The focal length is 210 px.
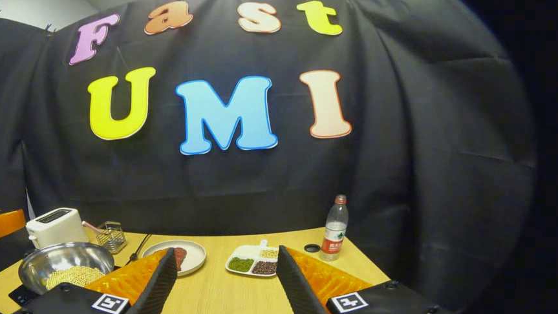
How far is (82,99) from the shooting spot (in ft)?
1.810

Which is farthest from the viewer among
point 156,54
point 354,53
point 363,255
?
point 354,53

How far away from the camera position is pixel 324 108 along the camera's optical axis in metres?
0.782

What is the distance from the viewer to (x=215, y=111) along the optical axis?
70.1 centimetres

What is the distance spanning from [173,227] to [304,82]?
82.3cm

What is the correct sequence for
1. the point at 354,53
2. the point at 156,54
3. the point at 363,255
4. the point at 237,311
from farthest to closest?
the point at 354,53, the point at 156,54, the point at 363,255, the point at 237,311

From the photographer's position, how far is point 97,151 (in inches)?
23.48

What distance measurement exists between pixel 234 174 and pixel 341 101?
536 millimetres

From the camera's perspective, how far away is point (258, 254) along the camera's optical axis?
56.7 centimetres

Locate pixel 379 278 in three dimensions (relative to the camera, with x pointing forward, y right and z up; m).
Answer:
(0.430, 0.307, -0.359)

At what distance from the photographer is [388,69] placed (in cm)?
79.1

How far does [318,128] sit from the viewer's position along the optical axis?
78.0cm

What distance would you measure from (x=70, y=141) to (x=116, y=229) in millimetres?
509

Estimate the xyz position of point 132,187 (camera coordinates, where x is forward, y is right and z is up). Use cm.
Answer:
(64.4, -55.7, -13.1)

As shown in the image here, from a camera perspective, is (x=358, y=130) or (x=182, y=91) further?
(x=358, y=130)

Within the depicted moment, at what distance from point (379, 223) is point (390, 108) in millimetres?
561

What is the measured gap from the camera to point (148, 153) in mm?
655

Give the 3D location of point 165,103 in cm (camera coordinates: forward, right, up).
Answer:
(66.1, -40.9, 23.6)

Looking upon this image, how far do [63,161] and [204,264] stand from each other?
797 mm

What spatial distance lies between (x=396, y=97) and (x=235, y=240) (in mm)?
955

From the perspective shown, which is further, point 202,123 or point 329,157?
point 329,157

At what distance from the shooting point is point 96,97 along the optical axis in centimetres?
57.2
